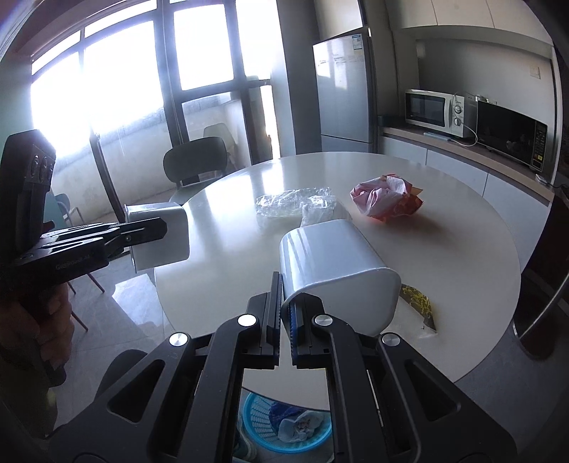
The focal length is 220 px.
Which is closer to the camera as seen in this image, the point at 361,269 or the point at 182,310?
the point at 361,269

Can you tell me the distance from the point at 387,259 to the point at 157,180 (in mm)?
2375

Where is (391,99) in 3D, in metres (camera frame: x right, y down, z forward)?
(0.738, -0.858, 1.175)

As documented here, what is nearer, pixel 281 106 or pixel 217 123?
pixel 281 106

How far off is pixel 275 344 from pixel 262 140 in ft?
7.56

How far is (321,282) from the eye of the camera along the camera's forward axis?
0.10 meters

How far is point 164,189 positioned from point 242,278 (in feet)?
7.51

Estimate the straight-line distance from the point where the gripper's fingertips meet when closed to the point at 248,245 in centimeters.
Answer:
22.4

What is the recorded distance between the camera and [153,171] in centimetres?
198.0

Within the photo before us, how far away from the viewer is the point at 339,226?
0.449 ft

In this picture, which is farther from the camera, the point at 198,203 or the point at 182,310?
the point at 198,203

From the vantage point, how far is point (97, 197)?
84.02 inches

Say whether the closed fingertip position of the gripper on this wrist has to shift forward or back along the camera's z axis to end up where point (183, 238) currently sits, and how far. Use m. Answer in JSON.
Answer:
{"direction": "forward", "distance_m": 0.060}

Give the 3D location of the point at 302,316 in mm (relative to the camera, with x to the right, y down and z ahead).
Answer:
(8, 37, 84)

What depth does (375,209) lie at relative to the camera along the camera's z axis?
33.9 centimetres

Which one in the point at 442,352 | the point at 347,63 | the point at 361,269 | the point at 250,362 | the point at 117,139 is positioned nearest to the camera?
the point at 250,362

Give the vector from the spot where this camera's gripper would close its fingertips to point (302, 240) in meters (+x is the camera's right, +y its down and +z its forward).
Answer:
(0.011, -0.027, 0.002)

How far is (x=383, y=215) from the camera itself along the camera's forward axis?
0.34 meters

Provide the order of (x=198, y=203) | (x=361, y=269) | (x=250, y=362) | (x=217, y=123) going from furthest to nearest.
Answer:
(x=217, y=123), (x=198, y=203), (x=361, y=269), (x=250, y=362)

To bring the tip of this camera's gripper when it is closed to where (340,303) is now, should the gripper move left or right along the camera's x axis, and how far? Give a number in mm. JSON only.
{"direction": "right", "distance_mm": 27}

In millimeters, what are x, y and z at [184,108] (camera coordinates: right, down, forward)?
(-935, -1120, 1732)

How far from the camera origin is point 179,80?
1.50m

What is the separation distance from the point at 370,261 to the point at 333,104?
1620 millimetres

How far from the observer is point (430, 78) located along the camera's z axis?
1066 mm

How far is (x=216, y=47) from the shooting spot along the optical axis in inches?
59.35

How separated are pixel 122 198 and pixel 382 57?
2.67 metres

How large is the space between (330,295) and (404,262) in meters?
0.22
